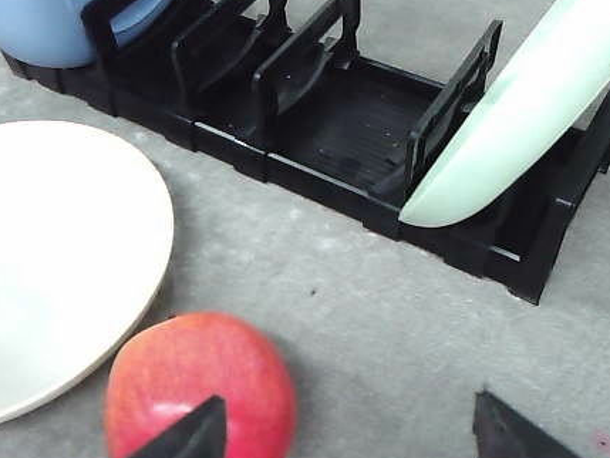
In the comparison between the point at 189,242 and the point at 249,346, the closer to the camera is the point at 249,346.
From the viewpoint of this photo, the black dish rack located at 349,137 is 0.411 m away.
Measured in 3D, the distance from the point at 46,155 to the black dish rack located at 349,137 is 0.186 m.
The point at 603,169 lies at roughly 0.377 m from the camera.
The nearer to the camera, of the point at 46,155 and the point at 423,337, is the point at 423,337.
The range from the camera to the point at 80,88 is 0.455 m.
